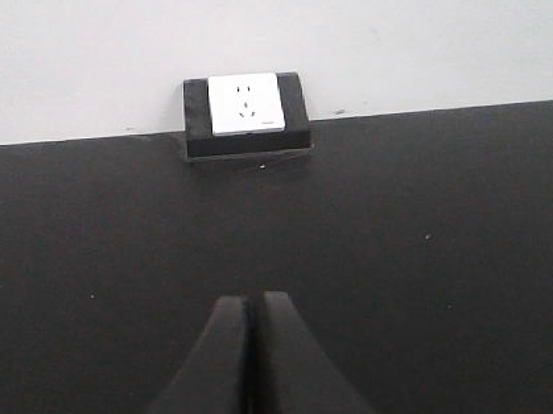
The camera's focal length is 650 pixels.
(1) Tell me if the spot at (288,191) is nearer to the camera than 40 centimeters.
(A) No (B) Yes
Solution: A
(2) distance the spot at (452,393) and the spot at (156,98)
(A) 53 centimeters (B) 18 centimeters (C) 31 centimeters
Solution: A
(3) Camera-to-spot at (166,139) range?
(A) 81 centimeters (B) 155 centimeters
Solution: A
